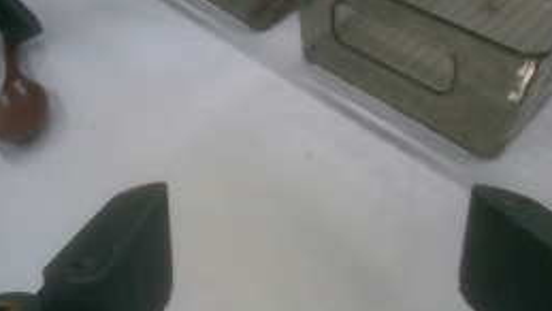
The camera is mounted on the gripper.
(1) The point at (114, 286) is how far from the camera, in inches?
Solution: 2.7
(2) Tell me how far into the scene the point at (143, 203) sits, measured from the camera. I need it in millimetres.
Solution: 90
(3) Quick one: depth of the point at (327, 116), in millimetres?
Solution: 300
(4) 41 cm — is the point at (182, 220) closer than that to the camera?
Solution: Yes
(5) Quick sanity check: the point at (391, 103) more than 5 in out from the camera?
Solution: Yes
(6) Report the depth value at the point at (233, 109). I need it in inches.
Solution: 12.3
